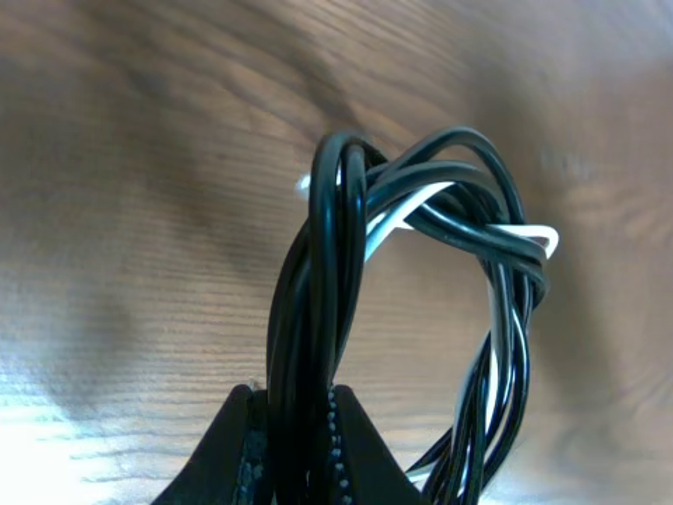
Checking point (483, 441) against point (558, 91), the farther from the camera turns out to be point (558, 91).
Along the camera's viewing axis, point (439, 421) is 31 centimetres out.
As the crow flies, point (51, 320) to point (439, 421) is 25 centimetres.
In camera coordinates, point (65, 195) has a depth of 18 centimetres.
Of point (468, 215) and point (51, 320), the more distant from the viewpoint is point (51, 320).
The depth of point (494, 48) is 35 centimetres.
